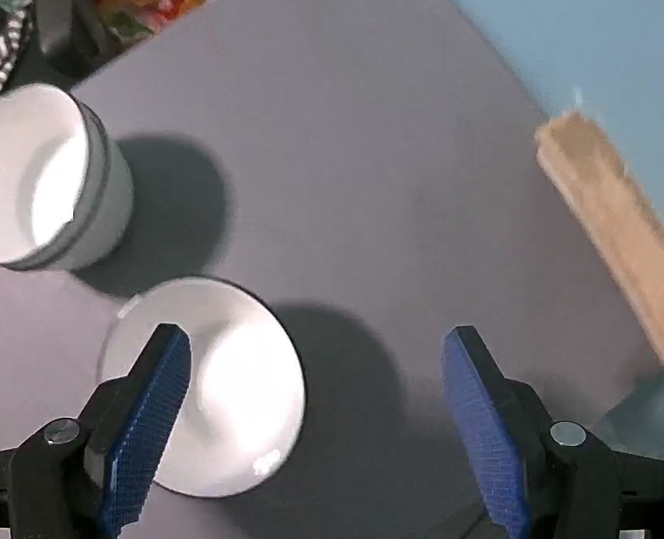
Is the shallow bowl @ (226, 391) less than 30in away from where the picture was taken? Yes.
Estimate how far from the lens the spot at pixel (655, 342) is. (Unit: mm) 237mm.
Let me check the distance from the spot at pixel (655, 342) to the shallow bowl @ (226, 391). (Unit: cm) 24.5cm.
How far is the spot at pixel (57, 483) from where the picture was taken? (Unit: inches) 2.6in.
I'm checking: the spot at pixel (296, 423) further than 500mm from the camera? No.
